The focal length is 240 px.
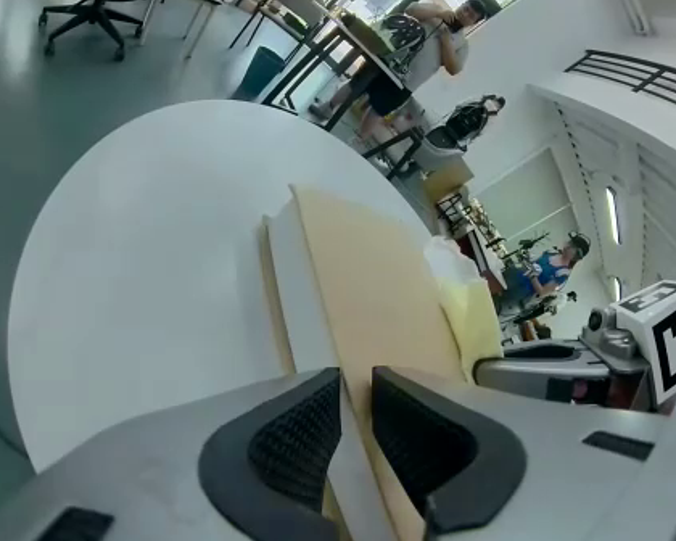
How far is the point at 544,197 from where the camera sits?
147.32 inches

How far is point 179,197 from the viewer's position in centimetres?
13.6

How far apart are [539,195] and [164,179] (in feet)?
18.411

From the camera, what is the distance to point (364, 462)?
0.327 ft

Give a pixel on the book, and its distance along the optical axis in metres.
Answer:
(369, 289), 0.149 metres

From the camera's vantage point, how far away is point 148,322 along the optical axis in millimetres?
101

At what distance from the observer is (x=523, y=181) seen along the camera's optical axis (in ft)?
11.974

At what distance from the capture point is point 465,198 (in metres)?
4.041

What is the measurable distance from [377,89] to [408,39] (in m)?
0.479

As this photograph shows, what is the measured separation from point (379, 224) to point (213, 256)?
12.7cm

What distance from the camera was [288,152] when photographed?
23.9 cm

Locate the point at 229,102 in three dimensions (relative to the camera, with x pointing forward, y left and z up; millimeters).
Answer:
(198, 110, 164)

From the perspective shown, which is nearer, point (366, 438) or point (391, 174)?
point (366, 438)

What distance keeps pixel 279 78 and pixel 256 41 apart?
0.748 m

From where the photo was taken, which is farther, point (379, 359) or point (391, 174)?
point (391, 174)

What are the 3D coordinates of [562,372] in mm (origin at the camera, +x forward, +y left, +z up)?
(128, -157, -77)

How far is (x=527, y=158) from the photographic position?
3.370 meters
